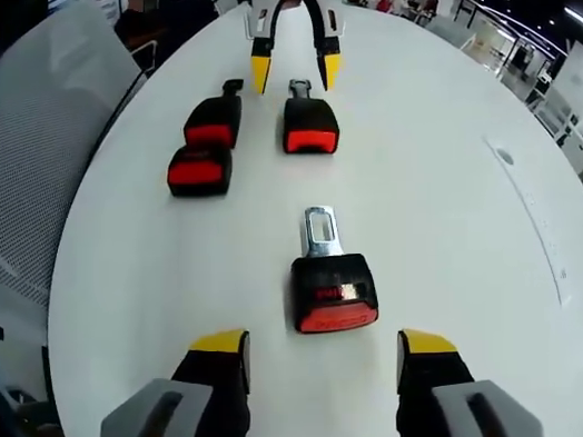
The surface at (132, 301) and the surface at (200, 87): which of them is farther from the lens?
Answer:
surface at (200, 87)
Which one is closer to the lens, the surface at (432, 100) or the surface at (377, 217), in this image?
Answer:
surface at (377, 217)
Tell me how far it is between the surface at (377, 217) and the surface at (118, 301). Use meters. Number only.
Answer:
0.228
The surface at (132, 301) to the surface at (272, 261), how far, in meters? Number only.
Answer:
0.116
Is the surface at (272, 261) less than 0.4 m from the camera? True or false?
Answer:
True
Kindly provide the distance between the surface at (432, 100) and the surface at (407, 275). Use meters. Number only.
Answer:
0.356
